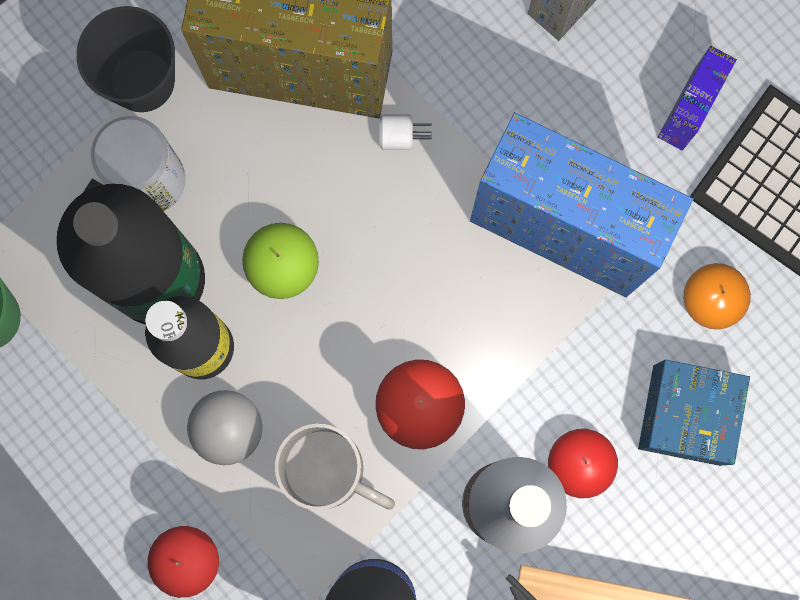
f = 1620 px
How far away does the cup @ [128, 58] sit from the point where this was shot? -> 1.51 m.
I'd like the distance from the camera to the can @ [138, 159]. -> 1.38 m.
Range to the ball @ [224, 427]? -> 1.41 m.
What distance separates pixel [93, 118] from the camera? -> 1.51 m.
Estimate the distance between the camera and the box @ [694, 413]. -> 1.41 m.
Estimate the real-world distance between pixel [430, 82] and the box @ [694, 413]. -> 0.39 m.
